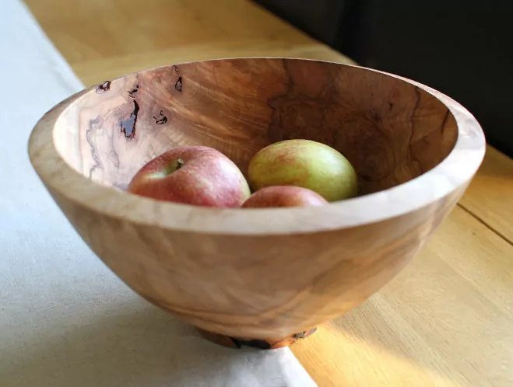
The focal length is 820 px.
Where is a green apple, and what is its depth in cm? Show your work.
Position in the image: (303, 169)
Edge pixels: (251, 160), (356, 177)
Size in pixels = √((356 − 251)² + (177 − 160)²) = 106 px
True size ≈ 7.9 cm
Depth = focal length × true size / size in pixels = 820 × 7.9 / 106 = 61.1 cm
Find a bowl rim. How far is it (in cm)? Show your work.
Position in the image: (258, 218)
Edge pixels: (47, 187), (473, 175)
Size in pixels = √((473 − 47)² + (187 − 175)²) = 426 px
True size ≈ 23.1 cm
Depth = focal length × true size / size in pixels = 820 × 23.1 / 426 = 44.5 cm
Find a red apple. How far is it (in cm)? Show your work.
Position in the image: (191, 179)
Edge pixels: (134, 176), (246, 182)
Size in pixels = √((246 − 134)² + (182 − 176)²) = 112 px
True size ≈ 7.7 cm
Depth = focal length × true size / size in pixels = 820 × 7.7 / 112 = 56.4 cm
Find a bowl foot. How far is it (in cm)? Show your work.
Position in the image: (254, 342)
Edge pixels: (201, 334), (313, 332)
Size in pixels = √((313 − 201)² + (334 − 332)²) = 112 px
True size ≈ 7.7 cm
Depth = focal length × true size / size in pixels = 820 × 7.7 / 112 = 56.4 cm
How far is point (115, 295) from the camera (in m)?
0.626
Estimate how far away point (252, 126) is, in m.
0.679
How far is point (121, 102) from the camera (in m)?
0.627
